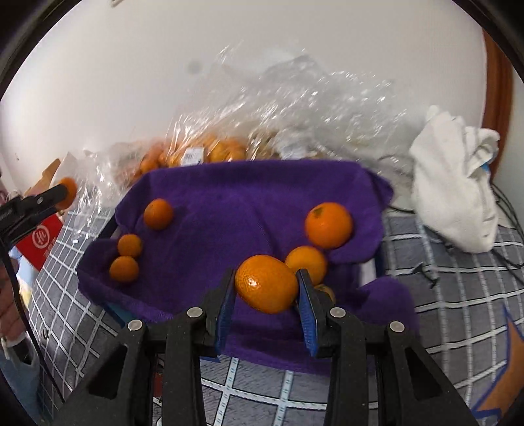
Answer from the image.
Operator: How wide should I open the fingers to get around the larger orange near (266, 284)?
(A) 2.3in
(B) 3.9in
(C) 0.9in
(D) 1.4in
Robot: D
Operator: Quick check: width of the round orange near (328, 223)?
(A) 2.5in
(B) 1.7in
Robot: B
